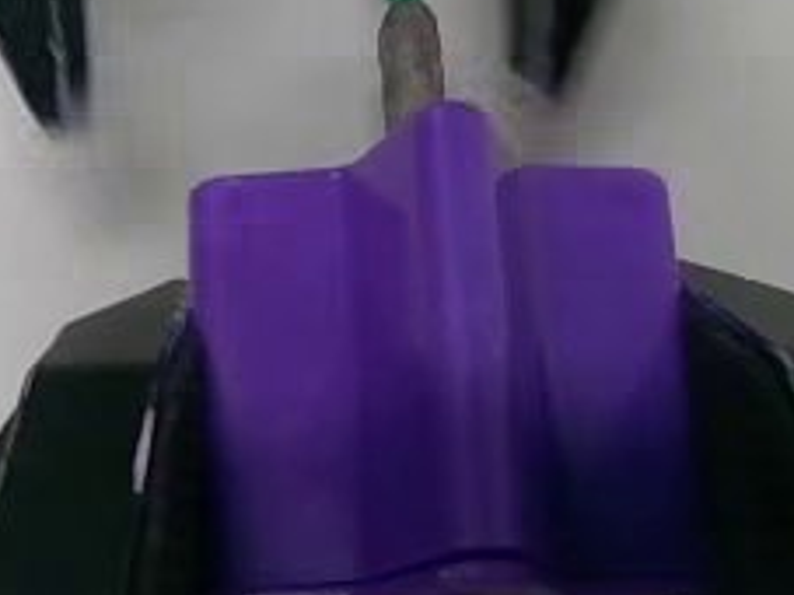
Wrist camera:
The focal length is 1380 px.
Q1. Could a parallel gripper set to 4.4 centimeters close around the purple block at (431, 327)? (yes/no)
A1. yes

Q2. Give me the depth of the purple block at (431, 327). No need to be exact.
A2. 8 centimeters

